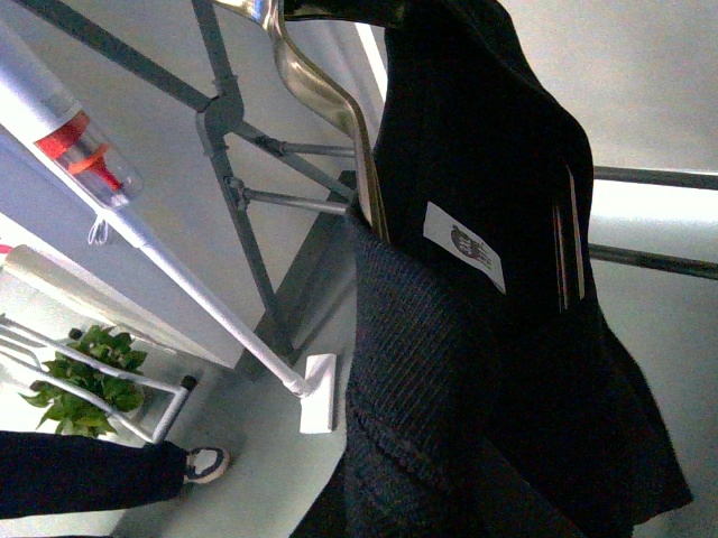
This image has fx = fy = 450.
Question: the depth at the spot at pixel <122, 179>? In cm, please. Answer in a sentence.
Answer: The camera sees the spot at pixel <122, 179> at a depth of 73.9cm.

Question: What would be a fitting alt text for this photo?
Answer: Dark fabric with a pale label hangs in front of a metal frame and a white pole.

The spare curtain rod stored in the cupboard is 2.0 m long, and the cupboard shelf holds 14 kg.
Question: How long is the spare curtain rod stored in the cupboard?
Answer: The spare curtain rod is 2.0 m long.

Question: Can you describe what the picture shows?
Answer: A tilted view shows black cloth beside a curved shiny metal piece, with grey metal bars, a white pole with a red section, and green leaves in the background.

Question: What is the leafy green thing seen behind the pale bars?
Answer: A potted plant

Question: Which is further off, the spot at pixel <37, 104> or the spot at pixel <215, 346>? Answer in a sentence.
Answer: In this photo, of the spot at pixel <37, 104> and the spot at pixel <215, 346>, the more distant one is the spot at pixel <215, 346>.

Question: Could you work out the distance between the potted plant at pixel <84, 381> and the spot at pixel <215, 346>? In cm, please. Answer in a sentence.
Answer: The direct distance between the potted plant at pixel <84, 381> and the spot at pixel <215, 346> works out to 44.0cm.

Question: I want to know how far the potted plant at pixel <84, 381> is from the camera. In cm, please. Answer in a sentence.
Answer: From the viewpoint of this photo, the potted plant at pixel <84, 381> is 131.4cm away.

